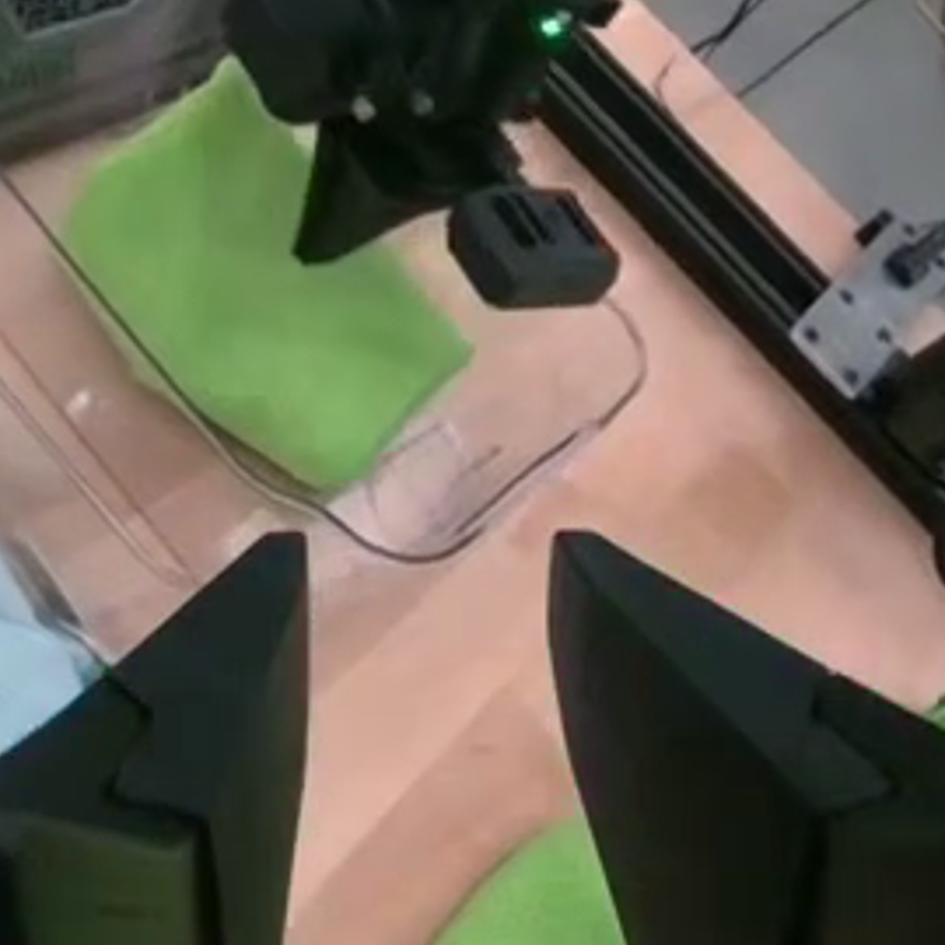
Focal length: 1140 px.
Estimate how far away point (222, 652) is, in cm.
7.8
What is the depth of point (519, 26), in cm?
33.3
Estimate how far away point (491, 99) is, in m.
0.35
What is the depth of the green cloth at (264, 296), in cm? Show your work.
Actual size ≈ 15.9 cm
Opposite edges: (134, 138), (387, 446)
Size in pixels = √((387 - 134)² + (446 - 138)²) = 399 px
Distance = focal length × actual size / size in pixels = 1140 × 15.9 / 399 = 45.4 cm
